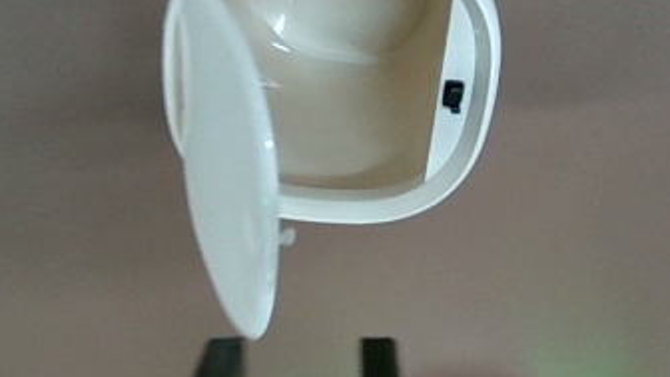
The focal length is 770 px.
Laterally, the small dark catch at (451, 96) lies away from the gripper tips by 0.047 m to the right.
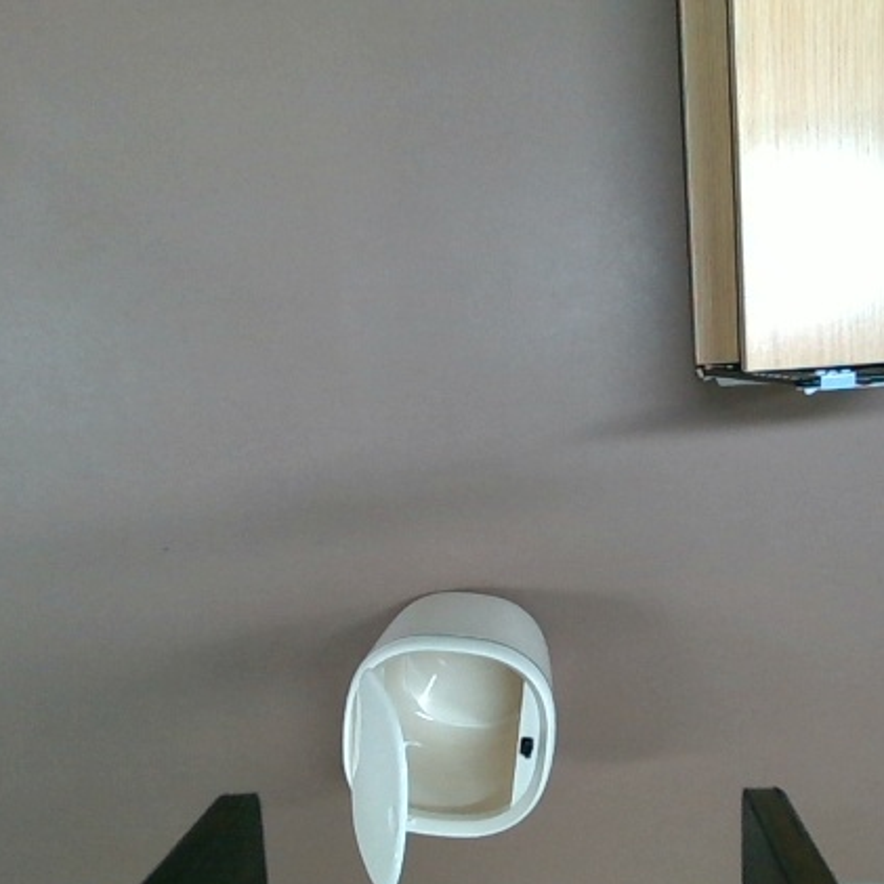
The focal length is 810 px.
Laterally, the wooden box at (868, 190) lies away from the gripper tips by 0.177 m to the right.
